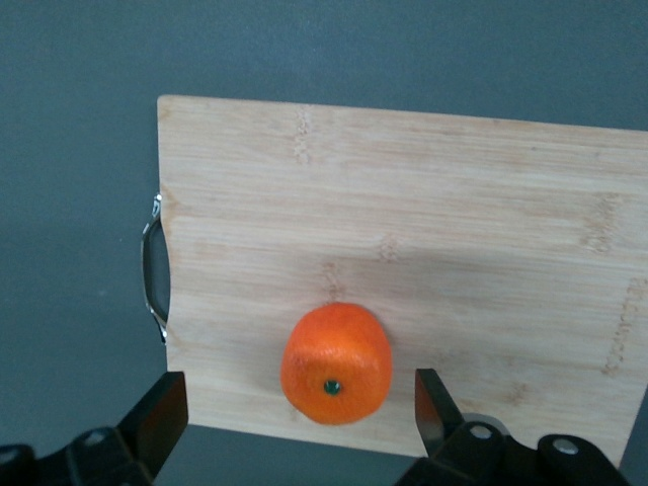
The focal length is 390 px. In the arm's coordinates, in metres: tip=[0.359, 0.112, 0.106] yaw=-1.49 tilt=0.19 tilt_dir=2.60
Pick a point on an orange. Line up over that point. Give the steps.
Orange: pixel (336, 362)
Going straight down, the gripper lands at: (323, 322)
Error right in the image ≈ 0.010 m
Error up in the image ≈ -0.015 m
Image right, in the arm's axes = (cos(yaw), sin(yaw)) = (cos(-1.49), sin(-1.49)) = (0.081, -0.997)
Image up, in the arm's axes = (-sin(yaw), cos(yaw)) = (0.997, 0.081)
Move = error right × image right + error up × image up = 0.010 × (0.081, -0.997) + (-0.015) × (0.997, 0.081) = (-0.014, -0.011) m
Goal = tip + move = (0.359, 0.112) + (-0.014, -0.011) = (0.345, 0.101) m
Length of the move = √((-0.014)² + (-0.011)²) = 0.018 m
Already lined up (within 0.02 m)? 0.018 < 0.02, so yes
